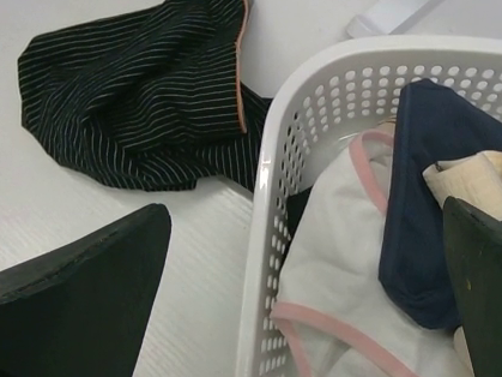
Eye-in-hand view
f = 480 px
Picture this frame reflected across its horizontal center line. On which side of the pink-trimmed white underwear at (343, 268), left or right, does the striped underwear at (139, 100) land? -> left
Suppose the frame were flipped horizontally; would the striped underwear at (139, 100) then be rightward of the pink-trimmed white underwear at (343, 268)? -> yes
